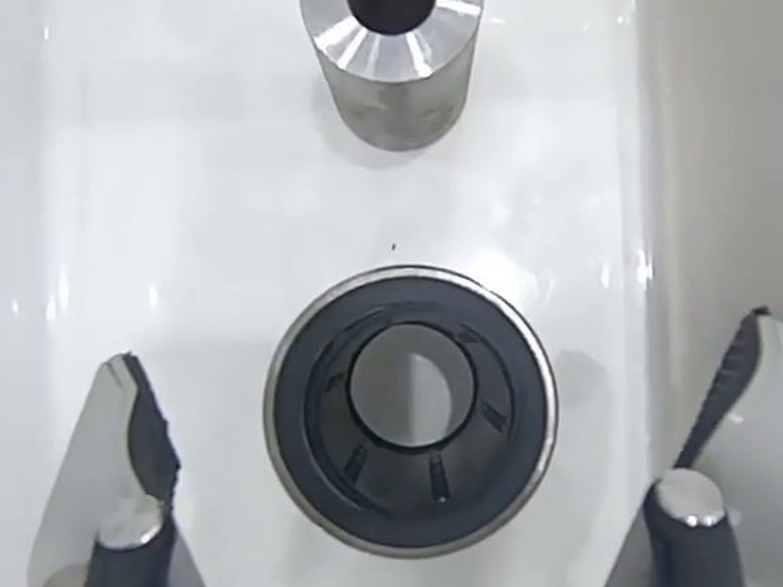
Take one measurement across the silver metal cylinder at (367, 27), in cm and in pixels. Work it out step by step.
Physical size: about 3.5 cm
Edges: (306, 27), (477, 27)
Size in pixels = 477 - 306 = 171 px
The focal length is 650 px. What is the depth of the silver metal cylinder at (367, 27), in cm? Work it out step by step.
Distance = focal length * physical size / size in pixels = 650 * 3.5 / 171 = 13.3 cm
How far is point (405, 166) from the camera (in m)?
0.183
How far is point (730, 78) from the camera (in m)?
0.145
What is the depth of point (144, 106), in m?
0.182
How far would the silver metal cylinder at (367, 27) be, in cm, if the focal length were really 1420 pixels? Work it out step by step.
Distance = focal length * physical size / size in pixels = 1420 * 3.5 / 171 = 29.1 cm
